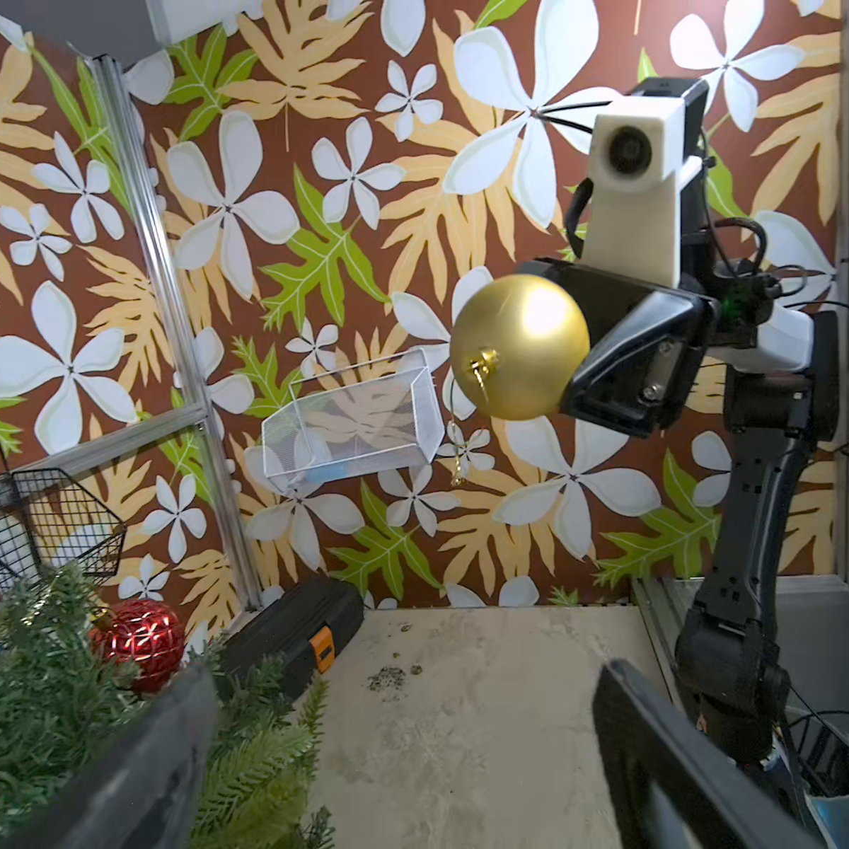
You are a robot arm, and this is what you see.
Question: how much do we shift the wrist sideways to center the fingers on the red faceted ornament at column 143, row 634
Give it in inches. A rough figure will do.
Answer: Taken left-right from the claw, the red faceted ornament at column 143, row 634 is located 6in to the left.

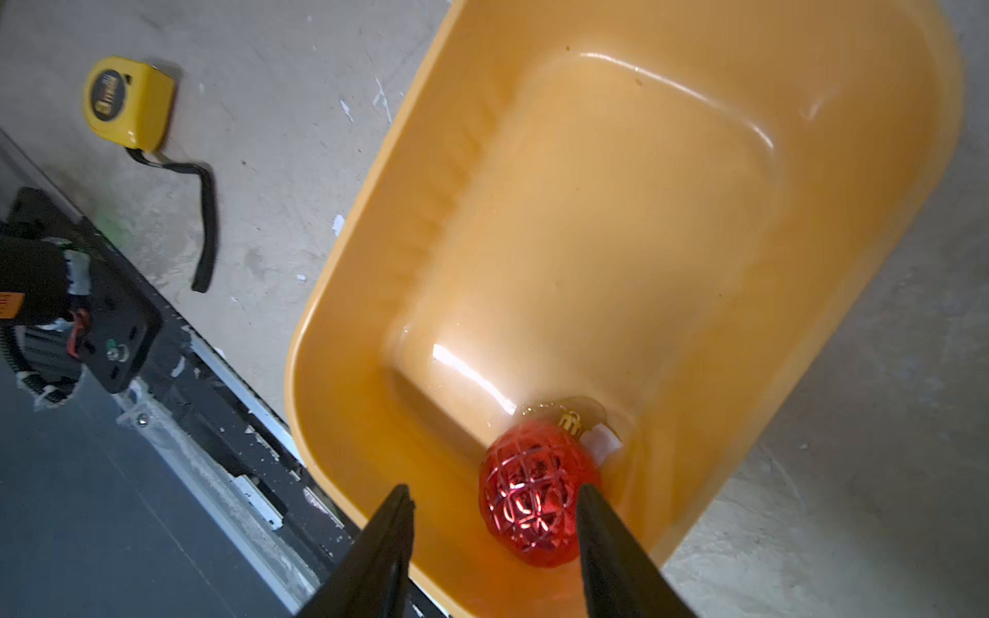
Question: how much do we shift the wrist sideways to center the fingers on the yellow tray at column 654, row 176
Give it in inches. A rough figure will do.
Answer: Taken left-right from the claw, the yellow tray at column 654, row 176 is located 3in to the right.

